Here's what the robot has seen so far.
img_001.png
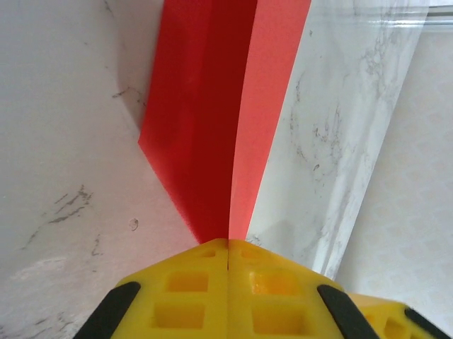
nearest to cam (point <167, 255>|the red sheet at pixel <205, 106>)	red sheet at pixel <205, 106>
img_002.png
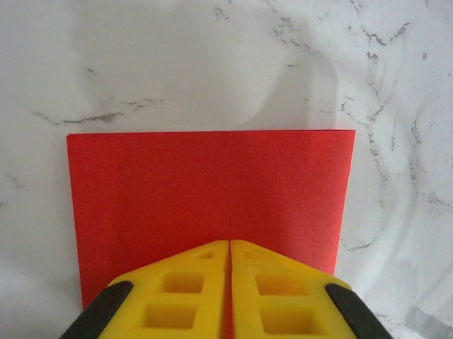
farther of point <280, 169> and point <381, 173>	point <381, 173>
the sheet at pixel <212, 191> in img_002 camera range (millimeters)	83
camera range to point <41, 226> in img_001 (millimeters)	77
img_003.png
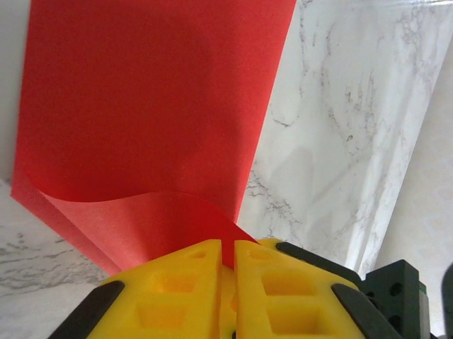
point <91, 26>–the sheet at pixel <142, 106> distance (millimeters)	25
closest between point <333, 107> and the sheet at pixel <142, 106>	sheet at pixel <142, 106>
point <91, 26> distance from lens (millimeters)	71
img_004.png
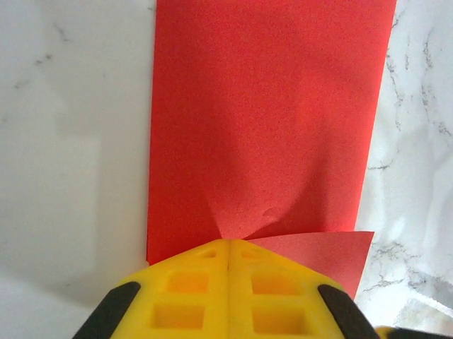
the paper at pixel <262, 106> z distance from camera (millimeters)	89
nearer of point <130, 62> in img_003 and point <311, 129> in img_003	point <130, 62> in img_003
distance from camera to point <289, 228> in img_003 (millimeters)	201
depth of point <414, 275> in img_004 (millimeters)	186
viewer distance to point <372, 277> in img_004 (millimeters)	154
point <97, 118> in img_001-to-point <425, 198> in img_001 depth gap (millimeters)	502
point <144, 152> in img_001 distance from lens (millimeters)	97
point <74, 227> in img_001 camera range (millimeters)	84
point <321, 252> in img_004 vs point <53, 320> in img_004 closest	point <53, 320> in img_004
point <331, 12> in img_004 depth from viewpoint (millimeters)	97
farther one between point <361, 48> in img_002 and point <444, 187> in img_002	point <444, 187> in img_002
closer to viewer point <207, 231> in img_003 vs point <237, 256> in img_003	point <237, 256> in img_003
